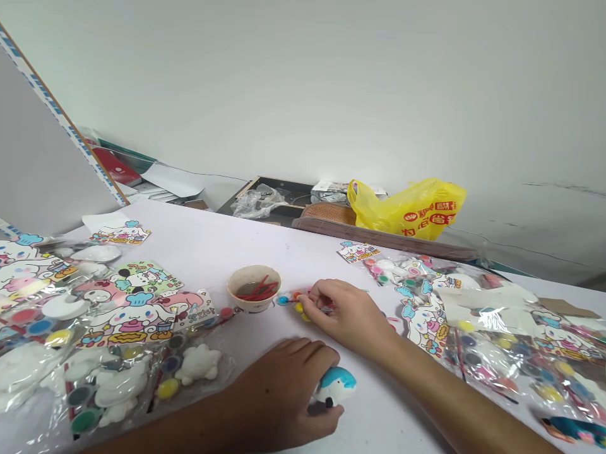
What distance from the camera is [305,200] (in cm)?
89.9

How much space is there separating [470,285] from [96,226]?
78.4 centimetres

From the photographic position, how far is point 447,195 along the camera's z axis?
22.50 inches

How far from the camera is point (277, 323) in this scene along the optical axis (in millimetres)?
303

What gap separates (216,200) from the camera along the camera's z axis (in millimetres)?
1191

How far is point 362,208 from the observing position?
62.3 centimetres

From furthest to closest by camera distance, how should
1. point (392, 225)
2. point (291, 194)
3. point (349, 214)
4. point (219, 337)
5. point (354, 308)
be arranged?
point (291, 194)
point (349, 214)
point (392, 225)
point (219, 337)
point (354, 308)

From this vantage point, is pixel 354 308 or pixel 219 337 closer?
pixel 354 308

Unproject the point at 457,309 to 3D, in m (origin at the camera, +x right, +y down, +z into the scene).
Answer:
(0.257, 0.181, 0.352)

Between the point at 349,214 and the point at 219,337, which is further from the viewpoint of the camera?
the point at 349,214

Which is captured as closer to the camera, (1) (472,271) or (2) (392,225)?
(1) (472,271)

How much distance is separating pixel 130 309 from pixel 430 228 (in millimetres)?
767

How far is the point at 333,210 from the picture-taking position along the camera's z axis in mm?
717

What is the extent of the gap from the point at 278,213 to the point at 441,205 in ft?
1.640

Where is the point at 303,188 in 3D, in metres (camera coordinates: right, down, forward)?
(0.003, -0.254, 0.979)

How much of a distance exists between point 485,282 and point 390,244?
188 mm

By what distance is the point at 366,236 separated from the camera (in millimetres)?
483

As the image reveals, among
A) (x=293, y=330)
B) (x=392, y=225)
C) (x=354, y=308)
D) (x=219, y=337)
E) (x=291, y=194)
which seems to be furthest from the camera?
(x=291, y=194)

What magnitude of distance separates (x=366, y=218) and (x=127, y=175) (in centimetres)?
115.4

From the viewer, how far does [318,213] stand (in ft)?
2.344

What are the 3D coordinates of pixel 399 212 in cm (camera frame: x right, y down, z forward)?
(27.5, -5.7, 58.8)

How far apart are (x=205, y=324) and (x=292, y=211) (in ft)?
1.734

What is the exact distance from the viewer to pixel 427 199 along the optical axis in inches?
22.85
